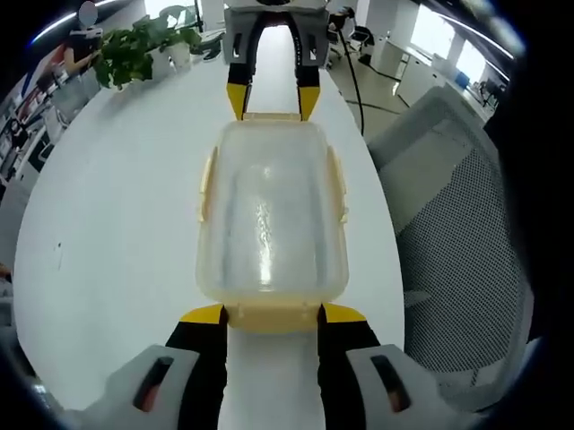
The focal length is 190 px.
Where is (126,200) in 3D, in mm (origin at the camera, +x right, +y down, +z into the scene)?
(-241, -27, 222)

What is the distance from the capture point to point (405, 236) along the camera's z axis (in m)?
0.239

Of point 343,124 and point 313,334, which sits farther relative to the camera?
point 343,124

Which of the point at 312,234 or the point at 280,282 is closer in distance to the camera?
the point at 280,282

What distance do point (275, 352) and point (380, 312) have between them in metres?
0.124

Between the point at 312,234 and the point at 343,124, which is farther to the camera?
the point at 343,124

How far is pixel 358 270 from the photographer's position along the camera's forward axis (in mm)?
198

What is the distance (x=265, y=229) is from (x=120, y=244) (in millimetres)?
210

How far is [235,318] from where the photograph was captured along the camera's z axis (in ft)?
0.359

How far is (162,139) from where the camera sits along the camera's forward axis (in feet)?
0.908

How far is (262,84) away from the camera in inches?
14.31

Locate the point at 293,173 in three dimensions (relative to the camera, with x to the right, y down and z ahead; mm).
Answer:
(14, -51, 215)

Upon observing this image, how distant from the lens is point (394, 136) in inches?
9.64

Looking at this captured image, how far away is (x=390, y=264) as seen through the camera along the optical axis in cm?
20.2

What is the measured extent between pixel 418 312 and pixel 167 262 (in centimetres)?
33.2

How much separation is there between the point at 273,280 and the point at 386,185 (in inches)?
9.30

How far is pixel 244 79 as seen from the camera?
150 millimetres

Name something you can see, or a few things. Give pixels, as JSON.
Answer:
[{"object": "potted plant", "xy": [134, 49]}, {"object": "clear plastic food container", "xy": [272, 215]}, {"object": "grey mesh chair", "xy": [457, 242]}]
